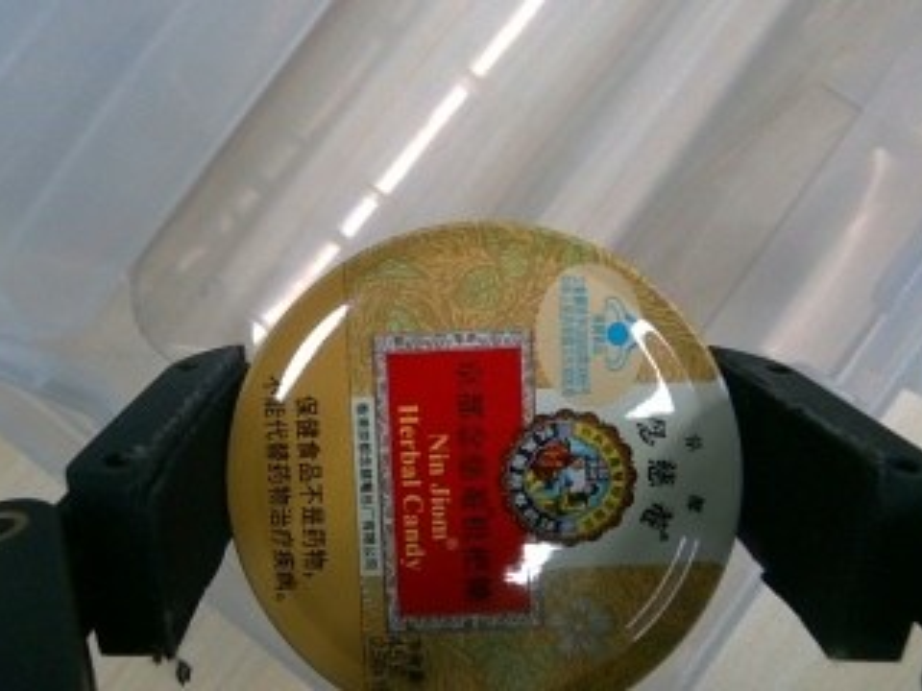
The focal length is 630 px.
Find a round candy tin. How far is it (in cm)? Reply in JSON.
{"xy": [482, 482], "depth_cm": 7.8}
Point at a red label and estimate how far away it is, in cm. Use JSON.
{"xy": [456, 421], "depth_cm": 7.8}
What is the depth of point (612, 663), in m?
0.077
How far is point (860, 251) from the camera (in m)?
0.212
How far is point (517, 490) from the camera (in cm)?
7.8
